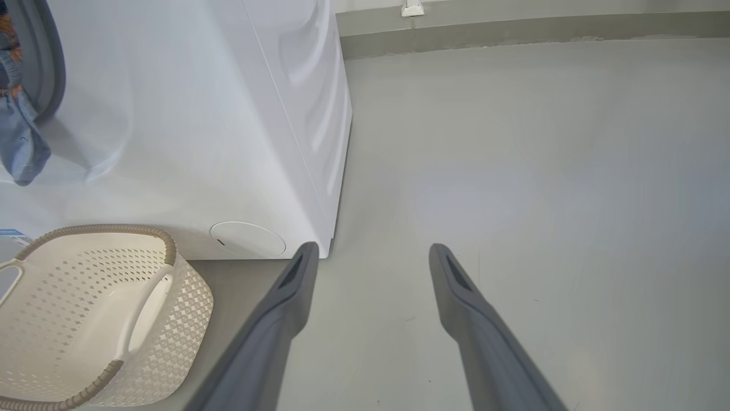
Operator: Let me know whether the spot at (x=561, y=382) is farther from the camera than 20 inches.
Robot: No.
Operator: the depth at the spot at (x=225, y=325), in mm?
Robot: 423 millimeters.
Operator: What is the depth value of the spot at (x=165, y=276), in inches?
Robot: 13.2 inches.
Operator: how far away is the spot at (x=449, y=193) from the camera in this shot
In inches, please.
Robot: 20.3 inches.
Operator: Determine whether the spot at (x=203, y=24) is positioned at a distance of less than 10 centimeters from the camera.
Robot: No.
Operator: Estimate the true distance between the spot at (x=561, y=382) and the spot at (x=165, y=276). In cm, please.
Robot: 49.3 centimeters.
